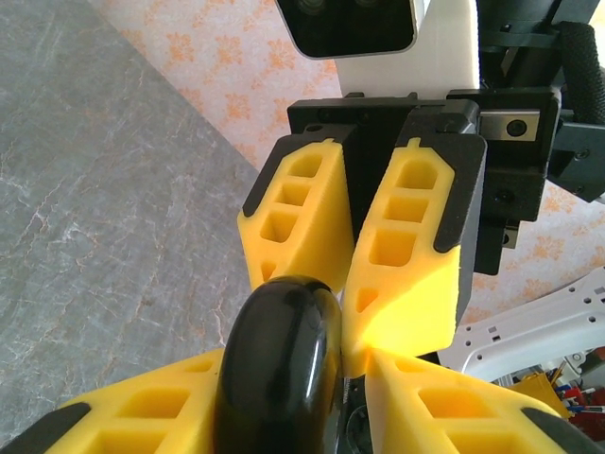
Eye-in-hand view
i need the depth for the case at (279, 369)
I need it in cm. Answer: 6.5
Please tell me whether the spot at pixel (263, 269) or the spot at pixel (249, 357) is farther from the camera. Answer: spot at pixel (263, 269)
With the spot at pixel (458, 237) as zero, what's the depth of the spot at pixel (532, 68) in cm? Answer: 9.8
